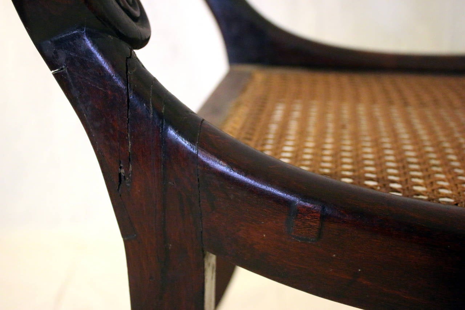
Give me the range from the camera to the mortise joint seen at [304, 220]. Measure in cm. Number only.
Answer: 29.4
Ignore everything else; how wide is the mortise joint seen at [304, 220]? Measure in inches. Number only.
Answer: 0.5
